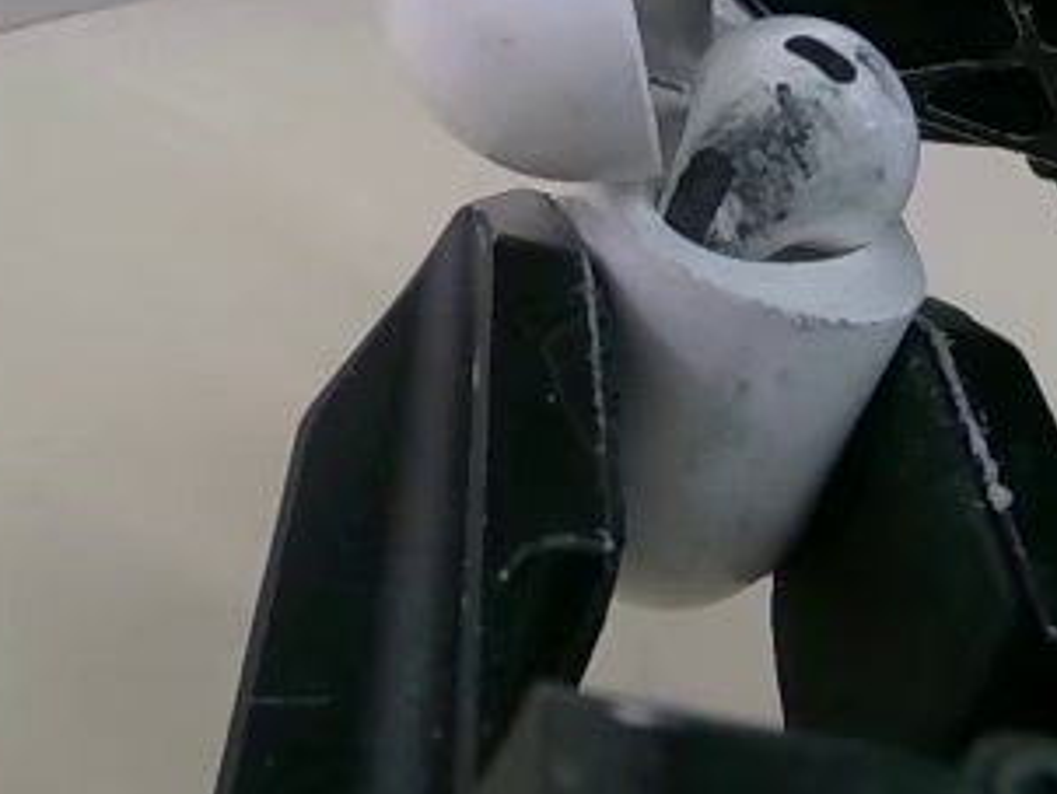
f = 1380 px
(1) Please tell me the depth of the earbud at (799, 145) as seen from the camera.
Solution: I'd estimate 7.3 cm.
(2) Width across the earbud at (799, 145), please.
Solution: Around 1.3 cm, I'd say.
